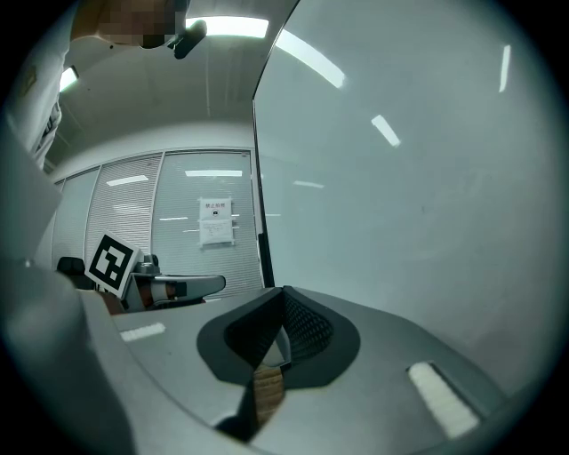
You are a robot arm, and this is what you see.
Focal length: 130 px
- Would you say the spot at pixel (313, 203) or the spot at pixel (238, 275) is farther from the camera?
- The spot at pixel (238, 275)
- What distance separates the spot at pixel (181, 267) from the camera? Roughly is fine. Write numbers in words.
- One hundred three centimetres
- Report the depth value at the spot at pixel (344, 115). Roughly is fine. Write numbers in words.
- Ten centimetres
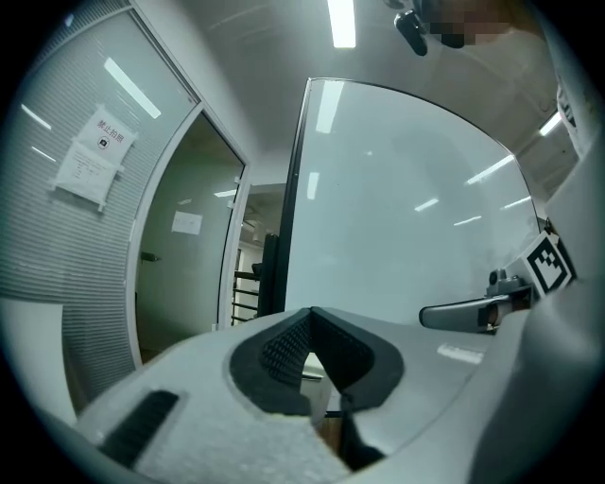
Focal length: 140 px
- What distance separates the spot at pixel (298, 252) from the camera? Roughly is fine. Write numbers in words.
- Twenty-two centimetres
- Report the depth value at the spot at pixel (265, 129). Roughly is fine. Write numbers in words.
- One hundred fifty-two centimetres
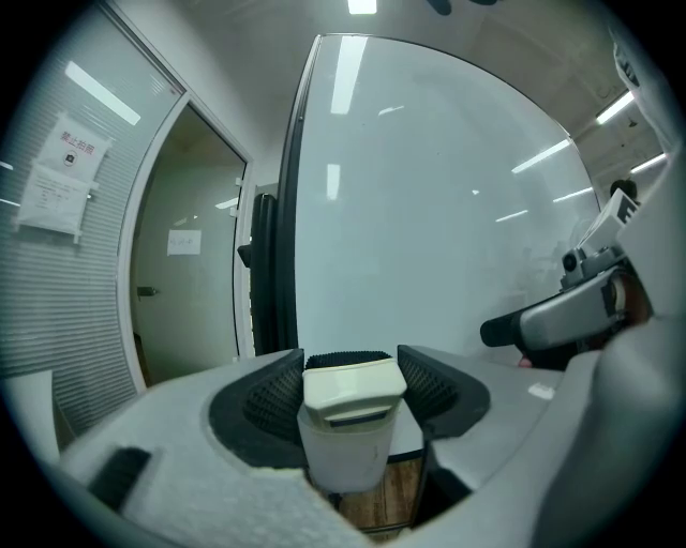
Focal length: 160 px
- What distance separates the spot at pixel (258, 196) from the camera? Roughly is fine. Write numbers in words.
- Thirteen centimetres
- Report the depth value at the spot at pixel (353, 171). Roughly is fine. Write numbers in words.
- Fifteen centimetres
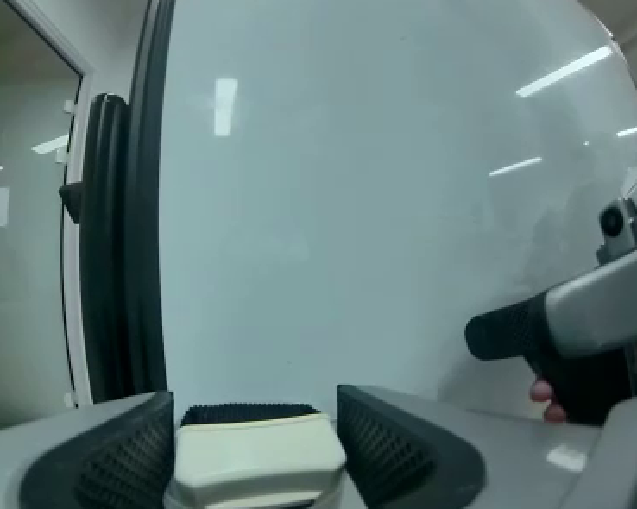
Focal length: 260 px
- What distance separates the spot at pixel (287, 309) from the camera? Roughly is fine. Write numbers in words.
- Thirteen centimetres
- Report the depth value at the spot at pixel (42, 216). Roughly is fine. Write numbers in words.
- Eighty-five centimetres
